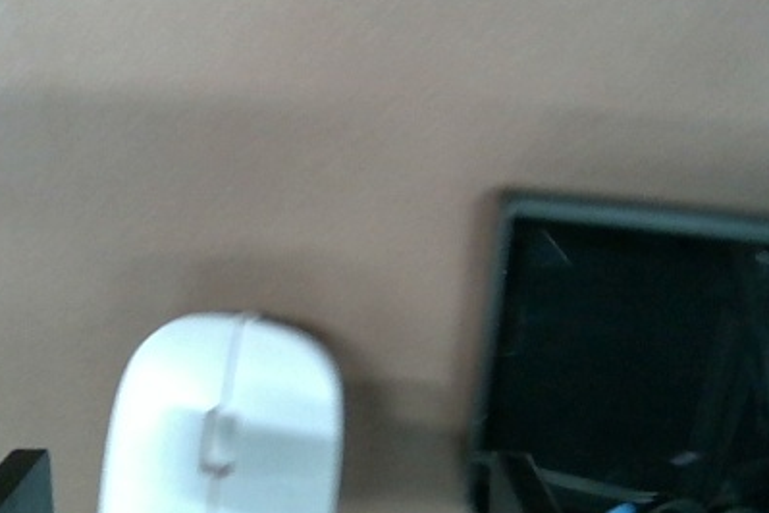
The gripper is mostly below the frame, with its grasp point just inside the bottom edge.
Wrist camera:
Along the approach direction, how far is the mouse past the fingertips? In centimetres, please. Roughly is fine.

1 centimeter.

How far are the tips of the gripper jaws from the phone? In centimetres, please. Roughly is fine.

9 centimeters.

